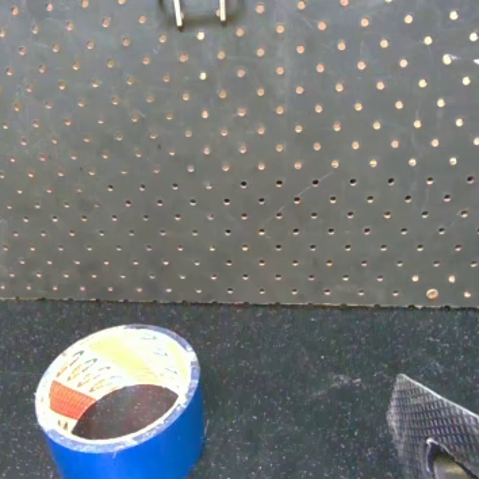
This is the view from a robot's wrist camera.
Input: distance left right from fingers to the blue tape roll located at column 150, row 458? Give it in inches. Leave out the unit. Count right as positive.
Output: -0.7
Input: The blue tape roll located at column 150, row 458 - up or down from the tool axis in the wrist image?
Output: down
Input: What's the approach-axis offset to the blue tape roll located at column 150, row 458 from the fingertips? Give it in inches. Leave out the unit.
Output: 2.7
